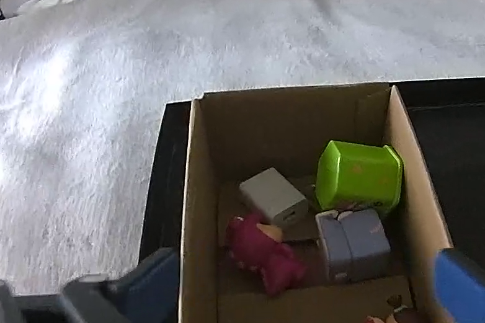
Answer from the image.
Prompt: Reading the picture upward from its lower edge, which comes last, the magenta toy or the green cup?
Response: the green cup

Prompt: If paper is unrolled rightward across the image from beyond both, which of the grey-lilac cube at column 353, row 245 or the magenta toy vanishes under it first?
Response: the magenta toy

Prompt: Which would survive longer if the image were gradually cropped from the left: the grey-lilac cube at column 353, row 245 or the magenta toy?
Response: the grey-lilac cube

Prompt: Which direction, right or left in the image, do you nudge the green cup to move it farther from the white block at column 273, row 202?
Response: right

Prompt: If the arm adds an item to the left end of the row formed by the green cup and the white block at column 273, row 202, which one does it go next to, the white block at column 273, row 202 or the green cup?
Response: the white block

